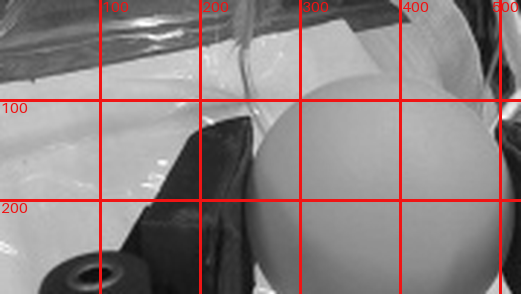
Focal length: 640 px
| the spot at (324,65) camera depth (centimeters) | 48.6 |
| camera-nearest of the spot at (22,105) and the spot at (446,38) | spot at (446,38) |
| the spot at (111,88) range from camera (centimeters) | 44.1 |
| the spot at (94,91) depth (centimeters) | 43.8 |
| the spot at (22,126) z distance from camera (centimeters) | 41.3 |
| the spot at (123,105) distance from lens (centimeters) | 43.4 |
